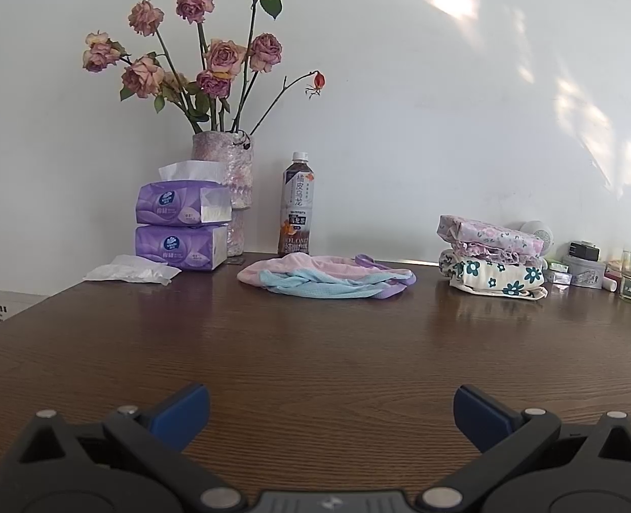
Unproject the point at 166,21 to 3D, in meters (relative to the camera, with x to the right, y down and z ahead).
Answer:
(-0.366, -0.588, 0.742)

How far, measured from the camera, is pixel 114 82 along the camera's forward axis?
784mm

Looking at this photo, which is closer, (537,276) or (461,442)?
(461,442)

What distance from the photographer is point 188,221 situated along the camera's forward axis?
554 mm

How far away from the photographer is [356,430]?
209 mm

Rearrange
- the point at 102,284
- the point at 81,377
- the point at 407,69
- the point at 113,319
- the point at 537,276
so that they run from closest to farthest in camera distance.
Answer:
the point at 81,377
the point at 113,319
the point at 102,284
the point at 537,276
the point at 407,69

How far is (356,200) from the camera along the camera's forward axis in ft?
2.617

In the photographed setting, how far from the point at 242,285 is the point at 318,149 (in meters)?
0.388

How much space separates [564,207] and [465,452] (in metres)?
0.823

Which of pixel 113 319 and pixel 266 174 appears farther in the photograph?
pixel 266 174

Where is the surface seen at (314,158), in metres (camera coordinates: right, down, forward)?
(-0.002, -0.210, 0.787)

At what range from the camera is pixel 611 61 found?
690mm

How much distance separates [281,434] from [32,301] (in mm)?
1050

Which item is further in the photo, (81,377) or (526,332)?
(526,332)

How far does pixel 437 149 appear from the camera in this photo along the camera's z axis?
77.1 centimetres

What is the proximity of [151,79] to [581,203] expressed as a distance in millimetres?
971

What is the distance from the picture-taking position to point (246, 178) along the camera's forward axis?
71.6cm

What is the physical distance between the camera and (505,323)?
0.422m

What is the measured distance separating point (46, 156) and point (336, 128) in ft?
2.560

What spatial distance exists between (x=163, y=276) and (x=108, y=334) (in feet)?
0.676

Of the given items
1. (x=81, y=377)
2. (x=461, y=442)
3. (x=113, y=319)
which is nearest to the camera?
(x=461, y=442)

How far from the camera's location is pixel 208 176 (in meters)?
0.603

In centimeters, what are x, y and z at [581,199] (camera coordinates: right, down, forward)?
(65.8, -16.4, 76.5)
